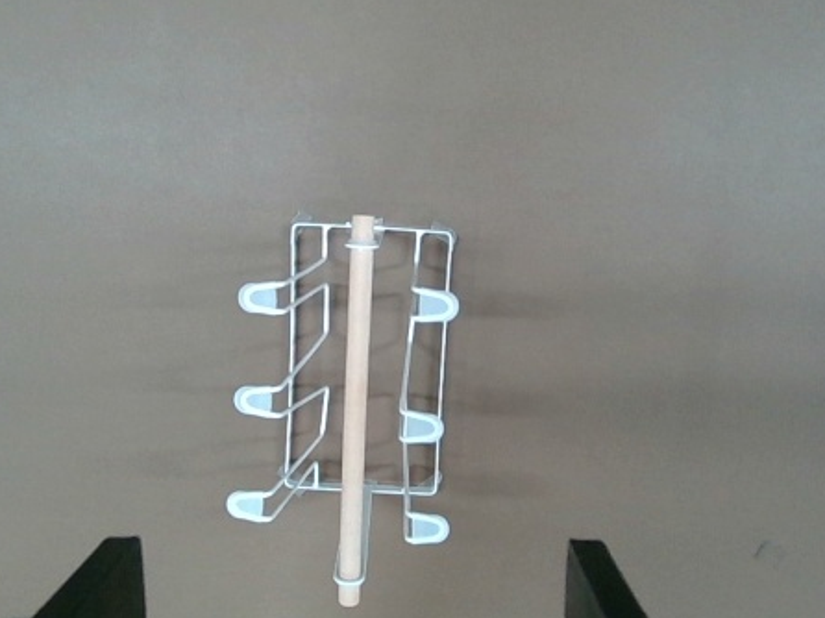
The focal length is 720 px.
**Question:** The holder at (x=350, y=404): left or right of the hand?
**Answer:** left

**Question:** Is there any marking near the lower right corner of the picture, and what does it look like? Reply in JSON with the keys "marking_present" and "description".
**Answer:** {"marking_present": true, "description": "small dark scuff or scratch"}

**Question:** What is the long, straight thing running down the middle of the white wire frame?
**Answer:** A light wooden rod

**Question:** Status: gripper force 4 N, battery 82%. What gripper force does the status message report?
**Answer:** 4 N

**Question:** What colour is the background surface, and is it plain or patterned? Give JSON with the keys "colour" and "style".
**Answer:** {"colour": "greyish brown", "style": "mostly plain"}

